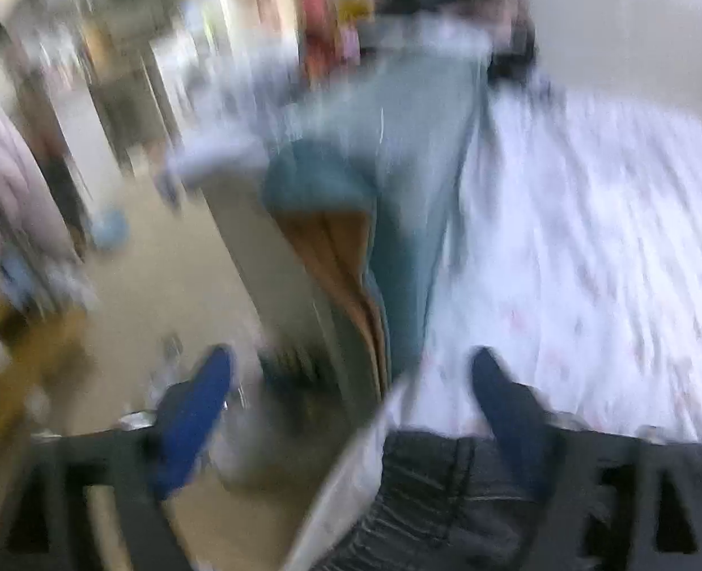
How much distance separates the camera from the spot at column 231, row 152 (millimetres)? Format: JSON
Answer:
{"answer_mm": 443}
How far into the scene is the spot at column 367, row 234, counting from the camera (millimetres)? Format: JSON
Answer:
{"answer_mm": 169}
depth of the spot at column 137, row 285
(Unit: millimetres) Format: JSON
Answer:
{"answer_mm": 1193}
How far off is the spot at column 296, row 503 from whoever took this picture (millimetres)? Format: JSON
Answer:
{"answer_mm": 598}
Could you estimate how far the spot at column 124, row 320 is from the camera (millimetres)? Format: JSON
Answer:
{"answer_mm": 1055}
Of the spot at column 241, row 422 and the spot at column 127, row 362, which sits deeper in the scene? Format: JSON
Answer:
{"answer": "spot at column 127, row 362"}
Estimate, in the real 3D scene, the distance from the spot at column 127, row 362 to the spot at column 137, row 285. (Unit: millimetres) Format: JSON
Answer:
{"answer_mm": 392}
